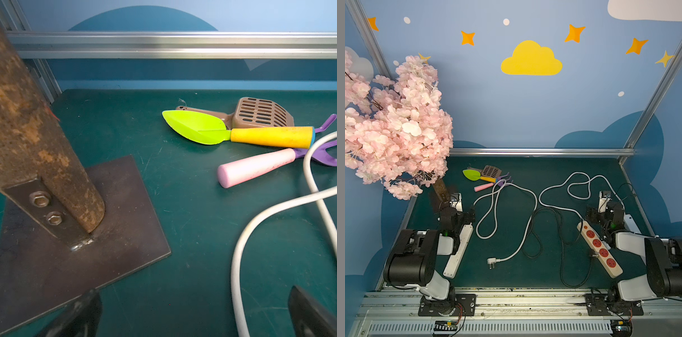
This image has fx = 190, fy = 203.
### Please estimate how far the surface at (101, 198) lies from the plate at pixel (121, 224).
Approx. 3.3cm.

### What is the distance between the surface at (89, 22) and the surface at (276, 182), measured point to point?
Approx. 36.8cm.

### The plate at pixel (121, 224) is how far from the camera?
Approx. 18.9cm.

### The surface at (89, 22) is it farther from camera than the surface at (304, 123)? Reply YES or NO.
YES.

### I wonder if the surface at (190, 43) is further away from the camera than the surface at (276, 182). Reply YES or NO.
YES.

